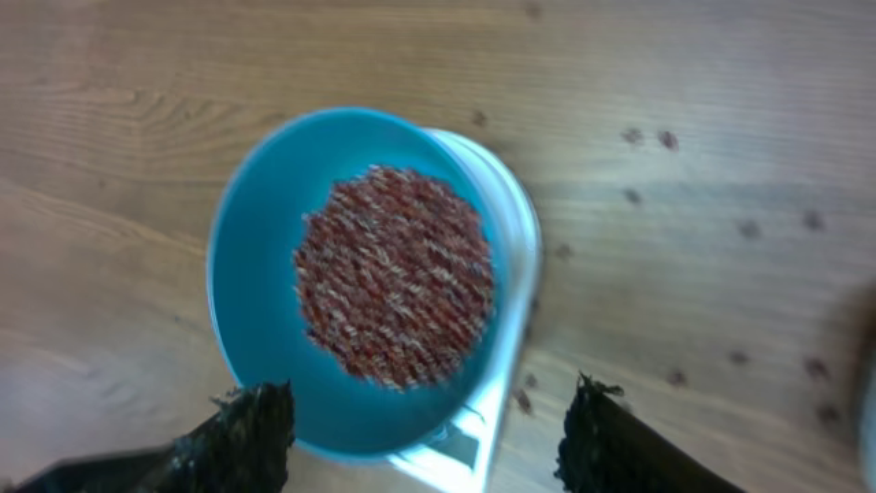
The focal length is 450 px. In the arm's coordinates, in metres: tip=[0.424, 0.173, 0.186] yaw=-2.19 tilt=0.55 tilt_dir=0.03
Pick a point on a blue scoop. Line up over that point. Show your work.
Blue scoop: at (360, 422)
Spot straight below the gripper: (543, 302)
Error right in the image: about -0.086 m
Error up in the image: about -0.060 m
Image right, in the arm's axes = (cos(yaw), sin(yaw)) = (cos(-2.19), sin(-2.19)) = (-0.580, -0.814)
Image up, in the arm's axes = (-sin(yaw), cos(yaw)) = (0.814, -0.580)
Move = error right * image right + error up * image up = -0.086 * (-0.580, -0.814) + (-0.060) * (0.814, -0.580) = (0.001, 0.105) m
Target = tip + move = (0.424, 0.173) + (0.001, 0.105) = (0.425, 0.278) m
Distance to move = sqrt(0.001^2 + 0.105^2) = 0.105 m
Already lined up (within 0.02 m)? 0.105 >= 0.02, so no
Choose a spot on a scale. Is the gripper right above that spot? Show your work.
Scale: at (448, 463)
Spot straight below the gripper: (543, 302)
Error right in the image: about -0.057 m
Error up in the image: about -0.104 m
Image right, in the arm's axes = (cos(yaw), sin(yaw)) = (cos(-2.19), sin(-2.19)) = (-0.580, -0.814)
Image up, in the arm's axes = (-sin(yaw), cos(yaw)) = (0.814, -0.580)
Move = error right * image right + error up * image up = -0.057 * (-0.580, -0.814) + (-0.104) * (0.814, -0.580) = (-0.052, 0.107) m
Target = tip + move = (0.424, 0.173) + (-0.052, 0.107) = (0.372, 0.280) m
Distance to move = sqrt((-0.052)^2 + 0.107^2) = 0.119 m
Lined up (within 0.02 m)? 0.119 >= 0.02, so no
